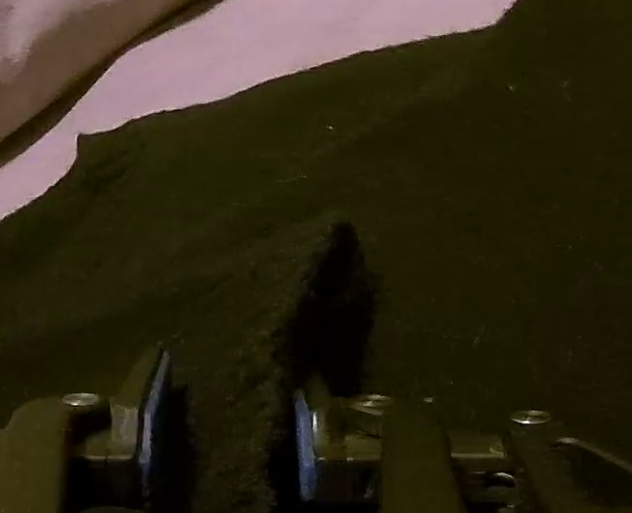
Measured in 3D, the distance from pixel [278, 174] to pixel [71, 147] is 0.18 m.
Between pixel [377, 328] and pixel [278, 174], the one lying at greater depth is pixel [278, 174].
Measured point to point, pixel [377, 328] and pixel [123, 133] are 0.18 m apart.
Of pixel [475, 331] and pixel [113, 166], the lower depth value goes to pixel [475, 331].
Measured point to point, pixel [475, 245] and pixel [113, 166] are 0.17 m apart.
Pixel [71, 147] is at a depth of 0.37 m.
